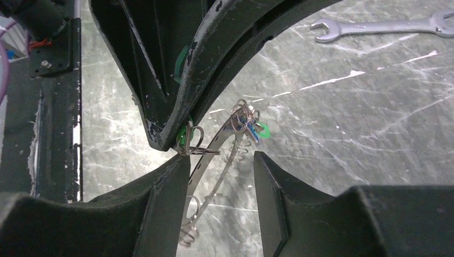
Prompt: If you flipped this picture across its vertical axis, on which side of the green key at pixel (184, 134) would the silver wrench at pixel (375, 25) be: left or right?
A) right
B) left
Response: B)

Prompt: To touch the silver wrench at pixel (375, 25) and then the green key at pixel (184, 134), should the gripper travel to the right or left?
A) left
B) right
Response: A)

